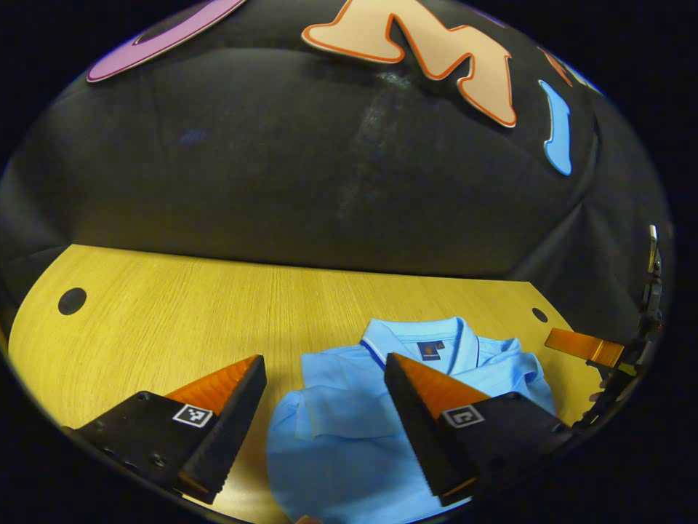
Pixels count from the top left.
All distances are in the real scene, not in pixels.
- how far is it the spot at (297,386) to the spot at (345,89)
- Best guess: 32.0 centimeters.
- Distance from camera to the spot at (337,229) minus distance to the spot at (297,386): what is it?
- by 11.6 centimeters
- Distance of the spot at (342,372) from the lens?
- Looks like 18.6 centimeters.
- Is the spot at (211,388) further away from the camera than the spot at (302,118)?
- no
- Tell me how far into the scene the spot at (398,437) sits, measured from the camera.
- 13.6 centimeters from the camera.
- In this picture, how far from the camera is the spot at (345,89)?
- 17.0 centimeters or so.
